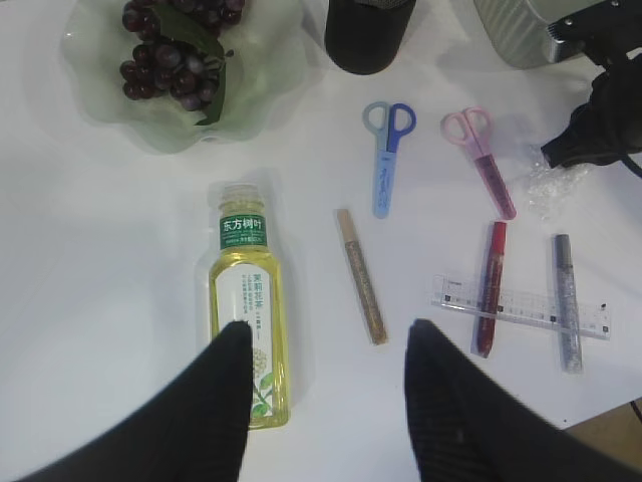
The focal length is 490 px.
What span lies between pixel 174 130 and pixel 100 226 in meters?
0.114

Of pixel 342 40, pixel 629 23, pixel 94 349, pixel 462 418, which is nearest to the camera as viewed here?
pixel 462 418

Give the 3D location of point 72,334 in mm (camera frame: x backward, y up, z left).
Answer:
(-438, -97, 219)

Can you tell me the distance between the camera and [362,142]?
0.499m

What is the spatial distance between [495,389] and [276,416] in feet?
1.055

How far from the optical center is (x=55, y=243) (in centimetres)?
45.5

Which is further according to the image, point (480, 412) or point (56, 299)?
point (56, 299)

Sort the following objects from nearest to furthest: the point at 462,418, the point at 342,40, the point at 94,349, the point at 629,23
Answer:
1. the point at 462,418
2. the point at 629,23
3. the point at 94,349
4. the point at 342,40

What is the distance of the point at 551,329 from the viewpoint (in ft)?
1.532

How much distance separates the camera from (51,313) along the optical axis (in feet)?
1.447

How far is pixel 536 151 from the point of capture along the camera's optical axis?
50.9 cm

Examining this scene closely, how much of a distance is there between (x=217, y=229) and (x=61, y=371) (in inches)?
7.05

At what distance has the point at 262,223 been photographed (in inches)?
17.00

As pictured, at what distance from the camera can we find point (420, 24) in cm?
53.5

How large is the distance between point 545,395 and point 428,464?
0.411 metres

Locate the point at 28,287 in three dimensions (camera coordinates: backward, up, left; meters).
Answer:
(-0.445, -0.057, 0.262)

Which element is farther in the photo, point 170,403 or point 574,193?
point 574,193

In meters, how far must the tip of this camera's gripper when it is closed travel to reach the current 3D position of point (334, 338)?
0.340

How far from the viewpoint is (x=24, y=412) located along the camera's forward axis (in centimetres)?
42.1

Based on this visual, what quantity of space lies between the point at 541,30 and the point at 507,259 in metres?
0.213

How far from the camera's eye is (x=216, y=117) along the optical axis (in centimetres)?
47.4

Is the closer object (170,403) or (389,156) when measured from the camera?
(170,403)

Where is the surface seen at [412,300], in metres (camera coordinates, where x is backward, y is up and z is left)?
(-0.465, -0.072, -0.086)

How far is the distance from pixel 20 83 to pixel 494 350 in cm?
52.2

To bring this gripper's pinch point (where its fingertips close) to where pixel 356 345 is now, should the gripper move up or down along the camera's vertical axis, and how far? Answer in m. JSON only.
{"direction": "down", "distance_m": 0.079}

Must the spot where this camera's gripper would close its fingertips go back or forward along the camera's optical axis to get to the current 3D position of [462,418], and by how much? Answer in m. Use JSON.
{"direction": "back", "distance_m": 0.042}

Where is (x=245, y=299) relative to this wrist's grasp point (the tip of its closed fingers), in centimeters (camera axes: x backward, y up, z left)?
(-27.4, -2.8, 6.3)
